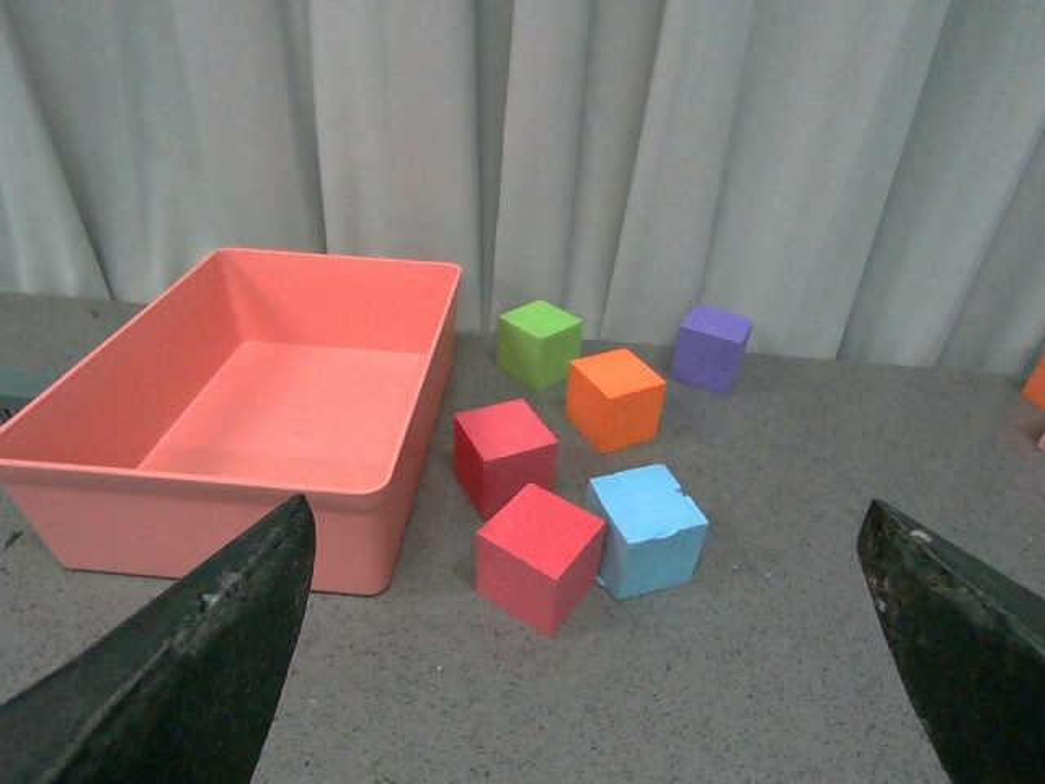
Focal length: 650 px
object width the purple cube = 2.5 inches.
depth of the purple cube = 24.7 inches.
